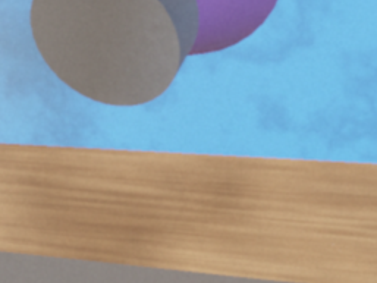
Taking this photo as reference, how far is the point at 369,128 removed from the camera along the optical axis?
29.8cm

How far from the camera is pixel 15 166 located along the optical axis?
37.7 cm

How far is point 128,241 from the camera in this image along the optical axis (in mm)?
387

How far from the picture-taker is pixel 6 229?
411 mm

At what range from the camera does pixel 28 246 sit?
1.364 ft

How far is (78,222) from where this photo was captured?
0.389 metres
